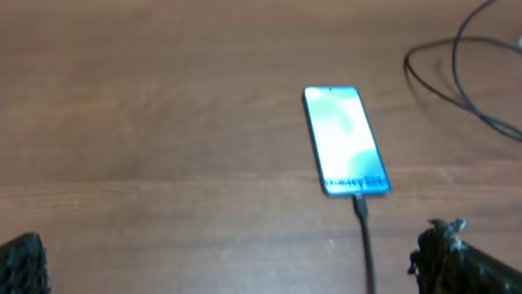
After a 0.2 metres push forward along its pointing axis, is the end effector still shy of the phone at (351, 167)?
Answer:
yes
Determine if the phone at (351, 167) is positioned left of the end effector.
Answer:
no
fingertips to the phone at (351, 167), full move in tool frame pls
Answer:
0.150 metres right, 0.158 metres down, 0.285 metres forward
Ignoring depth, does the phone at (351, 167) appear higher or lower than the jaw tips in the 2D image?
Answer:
higher
